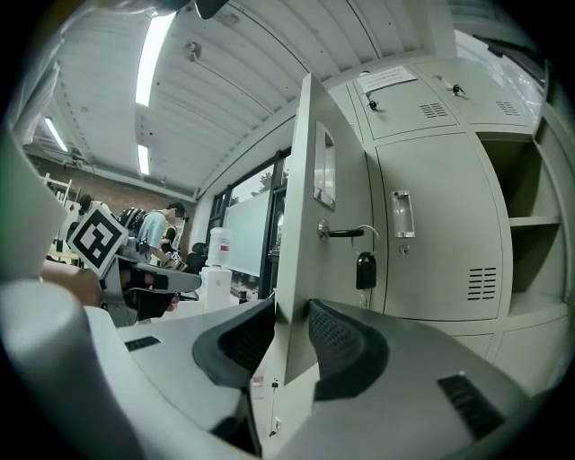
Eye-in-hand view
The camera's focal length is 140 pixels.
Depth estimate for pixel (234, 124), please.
176.0 centimeters
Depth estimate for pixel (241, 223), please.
247.7 centimeters
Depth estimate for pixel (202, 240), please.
358.1 centimeters
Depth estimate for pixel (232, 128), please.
183.0 centimeters
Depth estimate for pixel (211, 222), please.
364.1 centimeters
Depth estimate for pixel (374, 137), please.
31.2 centimeters
